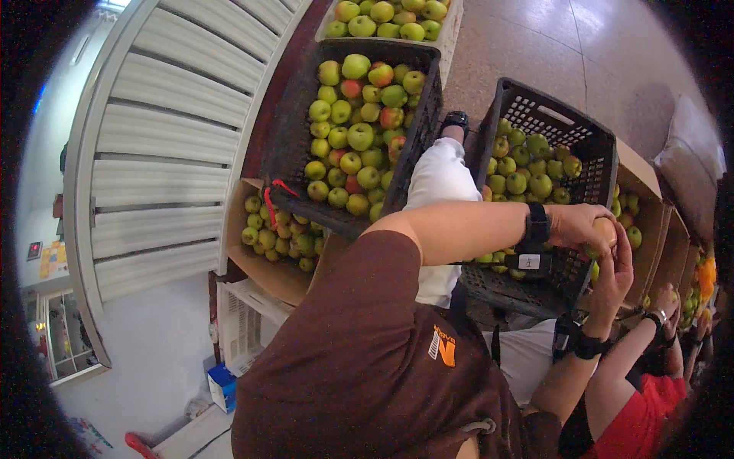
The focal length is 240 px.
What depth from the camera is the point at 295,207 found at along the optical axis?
74.6 cm

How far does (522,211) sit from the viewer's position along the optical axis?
246mm

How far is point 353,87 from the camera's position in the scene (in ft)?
1.810

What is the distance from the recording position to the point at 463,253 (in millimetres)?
264

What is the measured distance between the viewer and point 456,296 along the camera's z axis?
415 millimetres

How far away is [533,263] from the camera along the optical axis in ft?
0.844

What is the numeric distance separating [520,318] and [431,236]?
370 mm

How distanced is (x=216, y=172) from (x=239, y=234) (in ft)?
0.812

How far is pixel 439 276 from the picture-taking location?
365 millimetres

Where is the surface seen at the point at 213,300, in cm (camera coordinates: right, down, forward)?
(-70.5, 29.1, 82.1)

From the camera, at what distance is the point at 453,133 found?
2.105 ft

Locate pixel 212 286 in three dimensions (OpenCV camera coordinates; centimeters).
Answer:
(-69.3, 22.7, 80.9)

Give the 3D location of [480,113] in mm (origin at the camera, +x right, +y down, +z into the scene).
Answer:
(359, -409, 668)

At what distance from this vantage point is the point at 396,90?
51.1 cm
